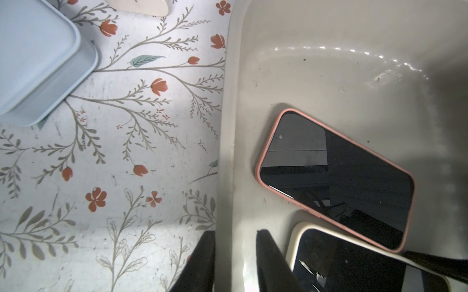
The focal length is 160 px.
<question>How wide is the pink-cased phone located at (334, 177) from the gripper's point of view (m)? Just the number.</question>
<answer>0.068</answer>
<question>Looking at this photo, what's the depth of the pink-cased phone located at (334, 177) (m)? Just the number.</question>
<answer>0.142</answer>
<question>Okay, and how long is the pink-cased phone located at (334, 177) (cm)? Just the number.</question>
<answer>14.2</answer>
